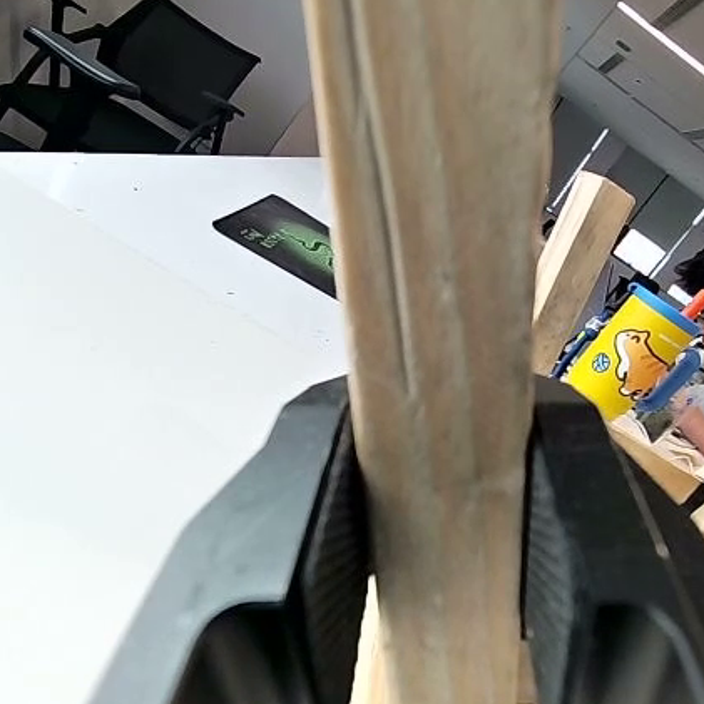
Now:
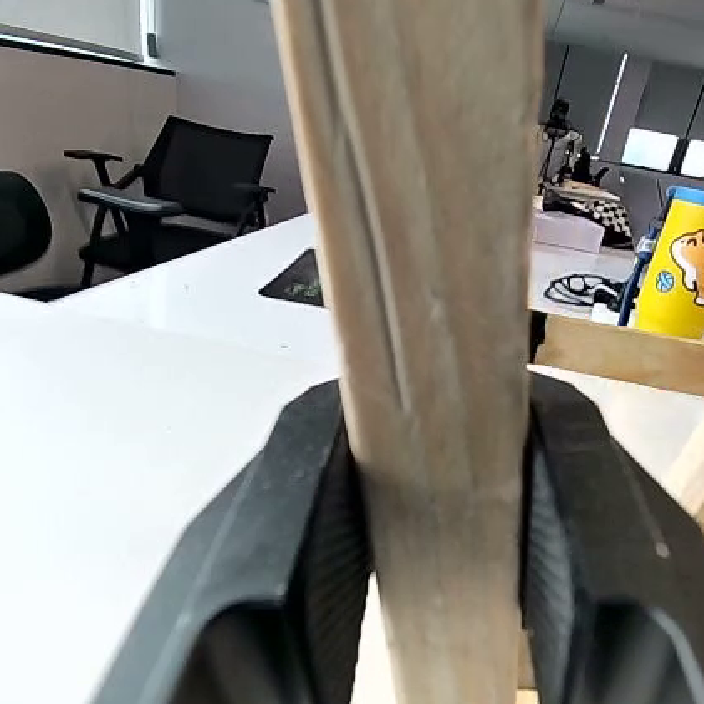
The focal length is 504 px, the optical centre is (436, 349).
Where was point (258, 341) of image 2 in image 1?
[204, 280]
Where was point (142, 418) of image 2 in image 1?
[63, 327]
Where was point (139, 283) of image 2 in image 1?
[83, 163]
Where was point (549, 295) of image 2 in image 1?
hidden
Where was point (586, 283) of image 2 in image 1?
hidden
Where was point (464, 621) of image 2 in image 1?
moved
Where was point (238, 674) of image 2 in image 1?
on the gripper
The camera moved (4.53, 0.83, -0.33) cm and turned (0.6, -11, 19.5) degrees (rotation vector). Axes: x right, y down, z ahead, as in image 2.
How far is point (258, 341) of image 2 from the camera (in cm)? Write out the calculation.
Same point in image 1: (204, 280)
Lens distortion: small
Without the rotation = (204, 280) rotated by (-0.6, 11, -19.5) degrees = (304, 350)
Shift in x = 304 − 258 = 46 px
Pixels from centre = 304 − 436 = -132 px
Depth = (focal length × move right − pixels from centre × move ahead) / shift = (504 × 4.53 − (-132) × (-0.33)) / 46 = (2283.12 − 43.56) / 46 = 2239.56 / 46 = 48.7 cm
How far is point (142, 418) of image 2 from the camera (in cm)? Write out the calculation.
Same point in image 1: (63, 327)
Lens distortion: small
Without the rotation = (63, 327) rotated by (-0.6, 11, -19.5) degrees = (207, 431)
Shift in x = 207 − 142 = 65 px
Pixels from centre = 207 − 436 = -229 px
Depth = (focal length × move right − pixels from centre × move ahead) / shift = (504 × 4.53 − (-229) × (-0.33)) / 65 = (2283.12 − 75.57) / 65 = 2207.55 / 65 = 34.0 cm
